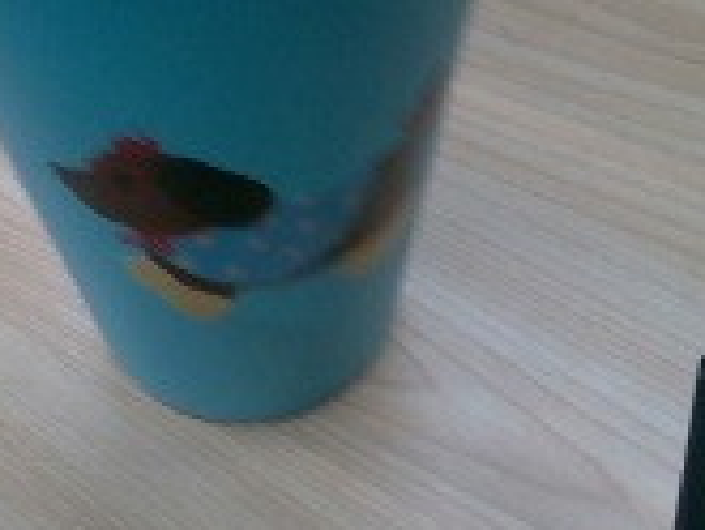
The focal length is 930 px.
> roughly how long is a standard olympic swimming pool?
an olympic swimming pool is 50 metres long.
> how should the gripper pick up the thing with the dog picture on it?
grip it gently around its sides and keep it level in case there's something inside.
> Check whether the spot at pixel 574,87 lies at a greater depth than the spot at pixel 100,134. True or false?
true
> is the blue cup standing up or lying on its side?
it's standing upright on its base.
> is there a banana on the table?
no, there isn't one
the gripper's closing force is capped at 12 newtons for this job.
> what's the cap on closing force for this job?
the closing force is capped at 12 newtons.
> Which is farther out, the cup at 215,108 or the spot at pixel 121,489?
Of the cup at 215,108 and the spot at pixel 121,489, the one farther from the camera is the spot at pixel 121,489.
